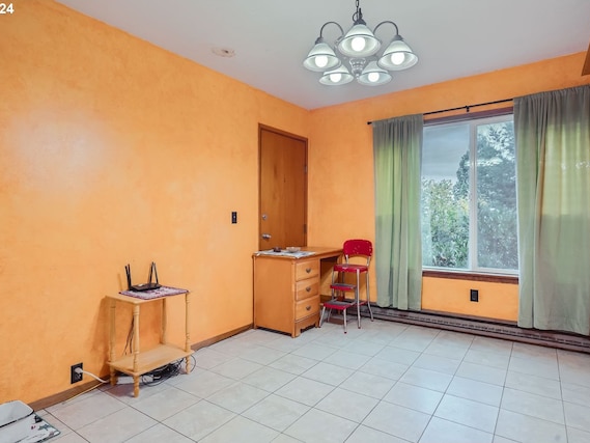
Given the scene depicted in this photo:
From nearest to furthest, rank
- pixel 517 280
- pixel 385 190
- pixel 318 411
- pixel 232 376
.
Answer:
pixel 318 411
pixel 232 376
pixel 517 280
pixel 385 190

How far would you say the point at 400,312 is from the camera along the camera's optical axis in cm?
395

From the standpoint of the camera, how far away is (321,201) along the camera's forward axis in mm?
4590

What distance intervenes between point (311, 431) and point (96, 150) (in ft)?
7.63

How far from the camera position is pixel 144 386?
2.52 metres

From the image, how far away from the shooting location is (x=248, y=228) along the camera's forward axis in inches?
149

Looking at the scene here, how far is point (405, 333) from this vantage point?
142 inches

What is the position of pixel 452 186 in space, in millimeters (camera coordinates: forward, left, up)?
(3777, -1717, 384)

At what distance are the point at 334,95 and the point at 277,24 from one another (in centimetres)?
166

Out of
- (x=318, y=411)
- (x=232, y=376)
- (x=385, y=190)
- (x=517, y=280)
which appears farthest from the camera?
(x=385, y=190)

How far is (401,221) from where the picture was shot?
12.7ft

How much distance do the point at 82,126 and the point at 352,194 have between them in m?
2.92

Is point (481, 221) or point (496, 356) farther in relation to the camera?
point (481, 221)

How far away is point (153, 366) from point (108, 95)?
1970mm

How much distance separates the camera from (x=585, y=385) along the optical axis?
2437 millimetres

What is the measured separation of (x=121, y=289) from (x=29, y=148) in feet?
3.69

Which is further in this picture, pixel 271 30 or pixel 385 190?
pixel 385 190

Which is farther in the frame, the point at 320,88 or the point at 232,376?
the point at 320,88

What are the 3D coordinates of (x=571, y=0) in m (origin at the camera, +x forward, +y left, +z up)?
(2.29, -1.84, 1.47)

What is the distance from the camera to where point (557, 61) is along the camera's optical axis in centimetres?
312

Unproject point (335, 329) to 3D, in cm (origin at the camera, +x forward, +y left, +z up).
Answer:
(380, -44, -118)

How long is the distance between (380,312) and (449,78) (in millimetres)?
2679

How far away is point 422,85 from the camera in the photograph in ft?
12.5
